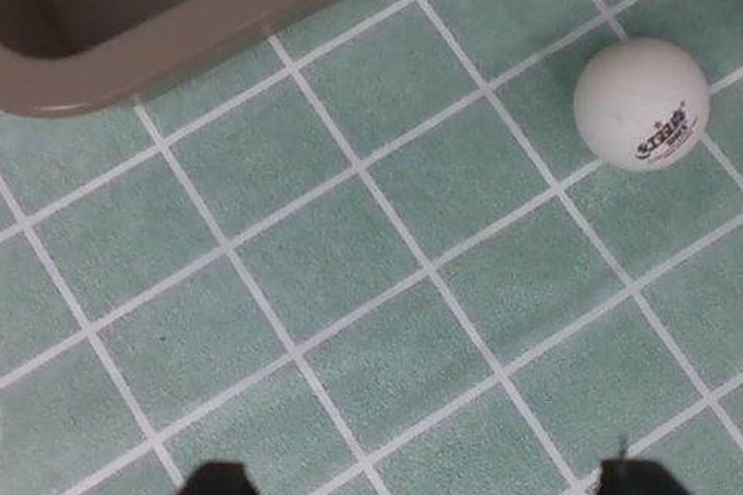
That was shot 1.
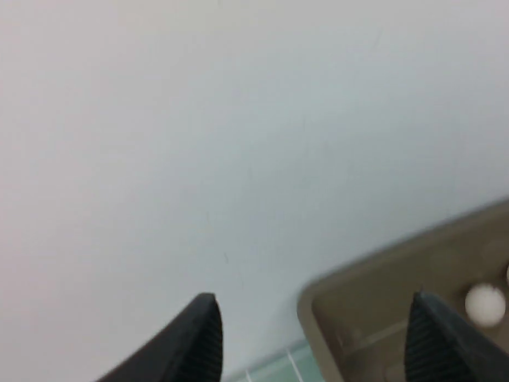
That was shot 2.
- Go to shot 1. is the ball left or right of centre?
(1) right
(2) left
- 1
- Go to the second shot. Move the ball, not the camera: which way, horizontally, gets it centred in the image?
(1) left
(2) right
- 1
